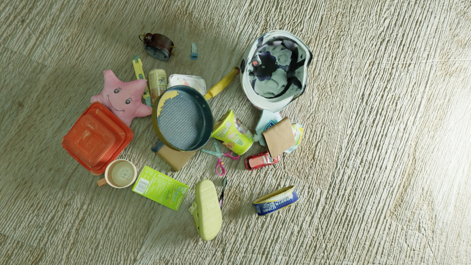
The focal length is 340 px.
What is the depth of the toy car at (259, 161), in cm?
112.2
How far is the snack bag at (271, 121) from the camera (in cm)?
110.0
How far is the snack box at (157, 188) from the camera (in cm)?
104.4
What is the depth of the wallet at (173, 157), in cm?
107.8
